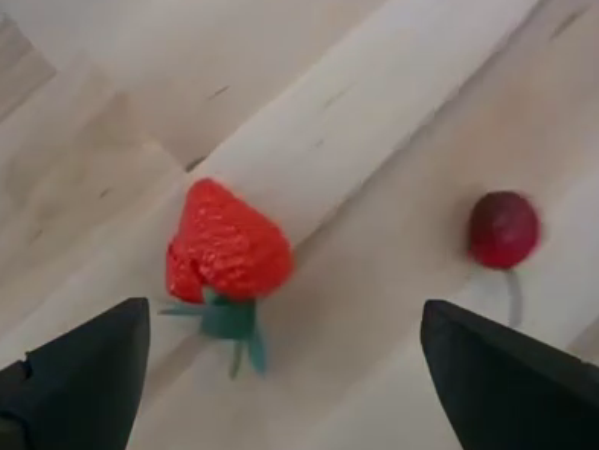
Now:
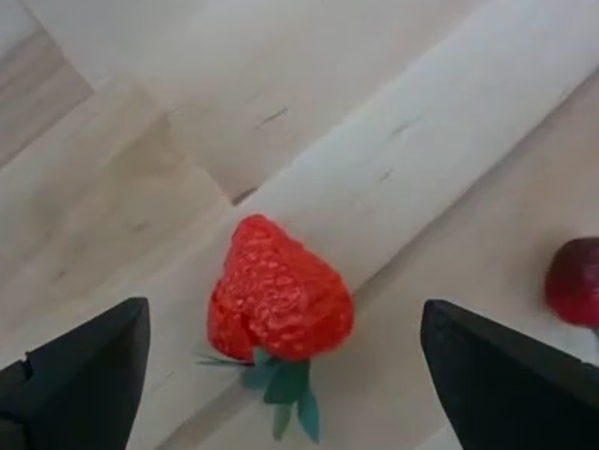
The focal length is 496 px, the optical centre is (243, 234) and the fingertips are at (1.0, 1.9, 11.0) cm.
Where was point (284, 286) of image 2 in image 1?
[228, 233]
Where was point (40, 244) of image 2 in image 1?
[15, 210]
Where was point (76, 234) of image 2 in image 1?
[48, 200]
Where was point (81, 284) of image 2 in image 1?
[55, 244]
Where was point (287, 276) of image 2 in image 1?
[231, 226]
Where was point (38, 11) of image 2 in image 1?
[5, 3]
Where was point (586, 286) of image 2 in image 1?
[498, 234]
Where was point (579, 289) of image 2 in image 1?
[493, 237]
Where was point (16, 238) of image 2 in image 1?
out of view
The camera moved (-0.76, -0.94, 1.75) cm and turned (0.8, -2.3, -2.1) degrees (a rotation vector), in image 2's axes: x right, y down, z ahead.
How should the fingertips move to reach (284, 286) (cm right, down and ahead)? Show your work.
In image 1: (228, 233)
Lens distortion: small
With the camera's turn undone = (228, 233) rotated by (-0.8, 2.3, 2.1) degrees = (248, 240)
Disparity in y = 240 - 286 = -46 px
Pixels from centre = 240 - 234 = 6 px
Depth = (focal length * move down - pixels from centre * move ahead) / disparity = (496 * (-0.94) - 6 * 1.75) / (-46) = (-466.24 - 10.5) / (-46) = -476.74 / (-46) = 10.4 cm
Right of the camera = (x - centre x) * depth / focal length = (284 - 243) * 10.4 / 496 = 0.9 cm
Down from the camera = (y - centre y) * depth / focal length = (286 - 234) * 10.4 / 496 = 1.1 cm
From the fingertips = (right, down, depth) - fingertips = (0.9, 1.1, 10.4) - (1.0, 1.9, 11.0) = (-0.1, -0.8, -0.6) cm
Between the fingers? maybe
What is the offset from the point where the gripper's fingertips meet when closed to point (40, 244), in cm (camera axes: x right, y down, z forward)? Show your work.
In image 1: (15, 210)
Lens distortion: small
With the camera's turn undone = (15, 210) rotated by (-0.8, 2.3, 2.1) degrees = (40, 209)
Disparity in y = 209 - 244 = -35 px
Pixels from centre = 209 - 234 = -25 px
Depth = (focal length * move down - pixels from centre * move ahead) / disparity = (496 * (-0.94) - (-25) * 1.75) / (-35) = (-466.24 - (-43.75)) / (-35) = -422.49 / (-35) = 12.1 cm
Right of the camera = (x - centre x) * depth / focal length = (40 - 243) * 12.1 / 496 = -5.0 cm
Down from the camera = (y - centre y) * depth / focal length = (244 - 234) * 12.1 / 496 = 0.2 cm
From the fingertips = (right, down, depth) - fingertips = (-5.0, 0.2, 12.1) - (1.0, 1.9, 11.0) = (-6.0, -1.7, 1.1) cm
Between the fingers? no
